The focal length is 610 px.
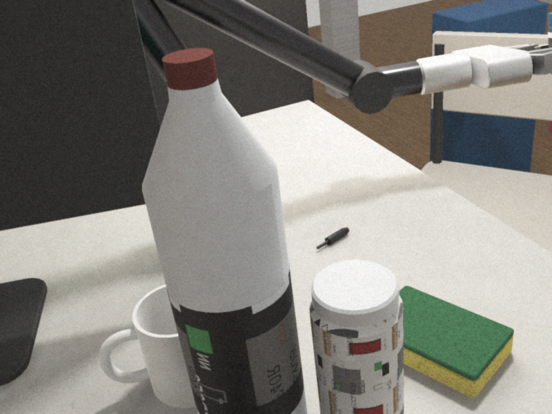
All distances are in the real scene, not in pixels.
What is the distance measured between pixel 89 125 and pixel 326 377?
1.016ft

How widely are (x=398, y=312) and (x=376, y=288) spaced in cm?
2.4

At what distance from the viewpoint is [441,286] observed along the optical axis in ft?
2.082

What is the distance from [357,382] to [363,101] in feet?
1.393

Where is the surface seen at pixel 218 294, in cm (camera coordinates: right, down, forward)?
(-3.7, 5.6, 38.5)

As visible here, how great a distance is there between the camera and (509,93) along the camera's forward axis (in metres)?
1.628

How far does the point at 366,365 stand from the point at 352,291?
0.169 ft

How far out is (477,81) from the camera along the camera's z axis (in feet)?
2.485

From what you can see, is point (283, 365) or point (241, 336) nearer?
point (241, 336)

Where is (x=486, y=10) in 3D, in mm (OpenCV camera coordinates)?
(624, -583, 1795)

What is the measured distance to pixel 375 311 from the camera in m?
0.398

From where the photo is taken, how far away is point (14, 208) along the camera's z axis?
58.0 centimetres

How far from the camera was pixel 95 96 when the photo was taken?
0.544 metres

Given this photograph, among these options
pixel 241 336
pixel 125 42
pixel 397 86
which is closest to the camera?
pixel 241 336

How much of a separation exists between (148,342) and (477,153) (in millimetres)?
1648

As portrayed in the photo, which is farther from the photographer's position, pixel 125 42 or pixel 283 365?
pixel 125 42

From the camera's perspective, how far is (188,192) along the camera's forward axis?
1.164 ft

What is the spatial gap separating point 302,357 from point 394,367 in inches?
6.01

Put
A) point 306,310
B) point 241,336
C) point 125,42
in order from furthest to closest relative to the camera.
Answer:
point 306,310, point 125,42, point 241,336

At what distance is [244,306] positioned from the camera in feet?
1.289

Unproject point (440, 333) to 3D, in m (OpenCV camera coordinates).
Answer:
(0.146, 0.112, 0.536)

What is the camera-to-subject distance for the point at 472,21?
1.717 meters
